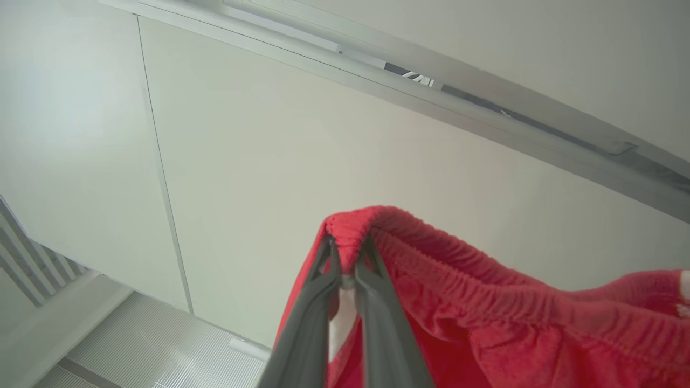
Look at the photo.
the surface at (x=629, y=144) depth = 0.342 metres
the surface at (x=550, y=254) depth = 0.451 metres
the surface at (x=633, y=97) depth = 0.310 metres
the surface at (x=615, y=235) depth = 0.408 metres
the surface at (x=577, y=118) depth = 0.348 metres
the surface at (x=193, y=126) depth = 0.474 metres
